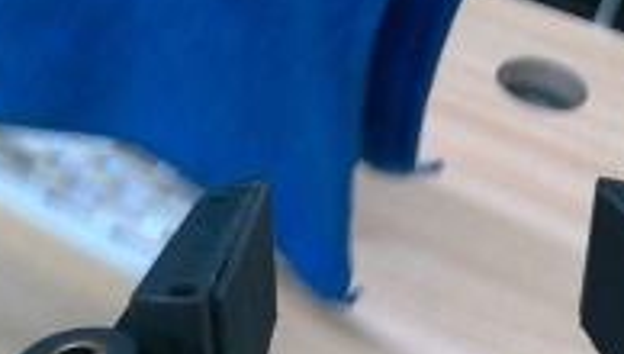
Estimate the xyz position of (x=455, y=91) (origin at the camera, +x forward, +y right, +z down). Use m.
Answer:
(0.357, 0.074, -0.044)

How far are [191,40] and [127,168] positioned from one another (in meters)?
0.093

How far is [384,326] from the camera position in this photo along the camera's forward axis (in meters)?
0.244

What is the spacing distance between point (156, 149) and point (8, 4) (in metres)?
0.059

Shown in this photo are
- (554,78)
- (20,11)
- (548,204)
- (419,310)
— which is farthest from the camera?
(554,78)

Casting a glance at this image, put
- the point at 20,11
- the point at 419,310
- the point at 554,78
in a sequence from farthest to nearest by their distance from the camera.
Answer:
1. the point at 554,78
2. the point at 419,310
3. the point at 20,11

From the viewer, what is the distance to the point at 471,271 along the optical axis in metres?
0.266

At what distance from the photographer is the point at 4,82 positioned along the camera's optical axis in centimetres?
22.7

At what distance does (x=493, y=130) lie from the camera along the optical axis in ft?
1.100

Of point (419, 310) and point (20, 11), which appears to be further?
point (419, 310)

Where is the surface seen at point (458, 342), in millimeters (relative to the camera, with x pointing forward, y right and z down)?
(241, 52, 58)

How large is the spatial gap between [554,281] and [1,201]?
0.704 feet

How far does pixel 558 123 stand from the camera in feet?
1.126

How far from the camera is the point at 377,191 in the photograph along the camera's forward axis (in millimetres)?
297

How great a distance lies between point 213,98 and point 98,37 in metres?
0.040

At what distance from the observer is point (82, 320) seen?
0.784 ft

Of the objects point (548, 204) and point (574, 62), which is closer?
point (548, 204)

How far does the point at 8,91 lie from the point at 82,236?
53 millimetres

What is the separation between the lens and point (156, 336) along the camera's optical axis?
0.237 feet

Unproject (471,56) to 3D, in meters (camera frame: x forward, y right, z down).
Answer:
(0.385, 0.089, -0.067)

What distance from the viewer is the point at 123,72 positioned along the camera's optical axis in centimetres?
21.8

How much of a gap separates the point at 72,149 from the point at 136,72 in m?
0.082

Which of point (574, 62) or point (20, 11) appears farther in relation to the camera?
point (574, 62)
